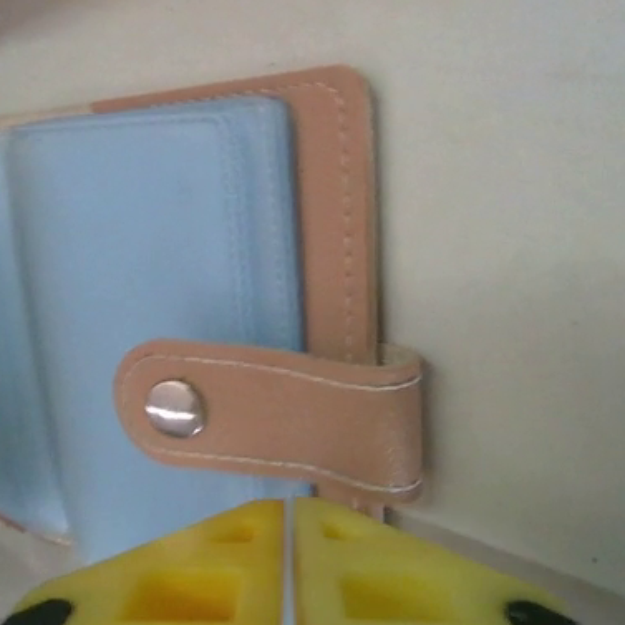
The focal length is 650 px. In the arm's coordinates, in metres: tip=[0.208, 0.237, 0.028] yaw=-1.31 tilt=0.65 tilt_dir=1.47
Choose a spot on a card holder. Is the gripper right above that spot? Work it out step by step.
Card holder: at (171, 236)
Spot straight below the gripper: (354, 477)
Error right in the picture ~ -0.033 m
Error up in the picture ~ 0.038 m
Picture right, in the arm's axes = (cos(yaw), sin(yaw)) = (cos(-1.31), sin(-1.31)) = (0.258, -0.966)
Picture up, in the arm's axes = (-sin(yaw), cos(yaw)) = (0.966, 0.258)
Move = error right * picture right + error up * picture up = -0.033 * (0.258, -0.966) + 0.038 * (0.966, 0.258) = (0.028, 0.042) m
New position = tip + move = (0.208, 0.237) + (0.028, 0.042) = (0.236, 0.279) m
Length of the move = sqrt(0.028**2 + 0.042**2) = 0.050 m
Lined up (within 0.02 m)? 0.050 >= 0.02, so no
